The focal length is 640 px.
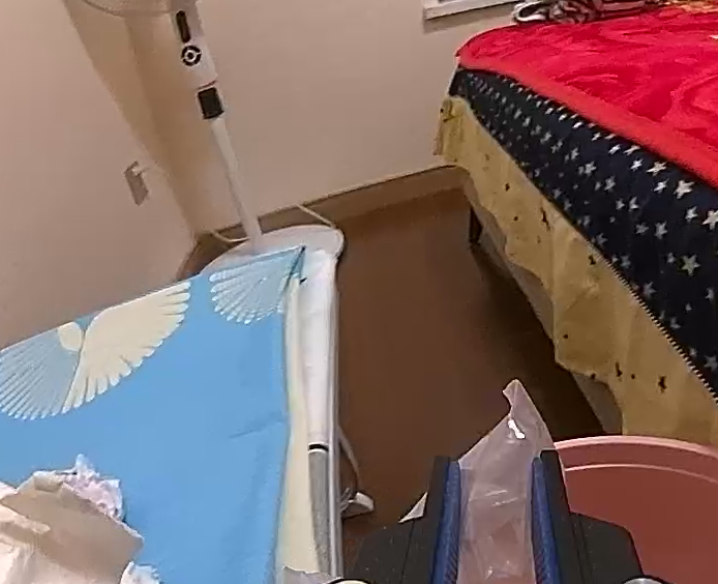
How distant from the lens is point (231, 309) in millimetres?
585

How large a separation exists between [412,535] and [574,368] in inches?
19.74

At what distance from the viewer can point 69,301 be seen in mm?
998

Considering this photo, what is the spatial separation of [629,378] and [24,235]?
2.889ft

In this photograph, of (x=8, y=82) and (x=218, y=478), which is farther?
(x=8, y=82)

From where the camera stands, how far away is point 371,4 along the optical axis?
1.49 metres

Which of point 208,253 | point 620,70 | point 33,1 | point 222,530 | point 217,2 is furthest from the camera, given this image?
point 208,253

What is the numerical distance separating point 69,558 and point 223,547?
12.1cm

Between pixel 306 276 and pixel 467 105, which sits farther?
pixel 467 105

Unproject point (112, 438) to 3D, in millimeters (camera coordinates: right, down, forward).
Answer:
(-202, 112, 475)

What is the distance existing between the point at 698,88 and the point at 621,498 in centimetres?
31.5

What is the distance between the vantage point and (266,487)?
1.192 ft

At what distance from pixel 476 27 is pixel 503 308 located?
2.655 feet

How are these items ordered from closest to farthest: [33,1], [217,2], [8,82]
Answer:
1. [8,82]
2. [33,1]
3. [217,2]

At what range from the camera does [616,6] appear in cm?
84.7

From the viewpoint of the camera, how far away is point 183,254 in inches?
63.51

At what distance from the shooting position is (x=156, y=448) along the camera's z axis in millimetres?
443

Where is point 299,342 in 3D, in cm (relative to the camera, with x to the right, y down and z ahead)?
(-4.6, 3.8, 49.2)

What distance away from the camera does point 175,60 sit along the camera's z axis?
1523 millimetres

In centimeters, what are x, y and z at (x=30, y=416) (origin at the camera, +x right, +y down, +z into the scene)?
(-32.7, 11.4, 55.6)

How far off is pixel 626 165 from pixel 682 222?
0.08 meters

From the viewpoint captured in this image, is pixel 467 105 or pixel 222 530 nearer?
pixel 222 530

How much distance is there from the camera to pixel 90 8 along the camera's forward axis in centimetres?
127.2
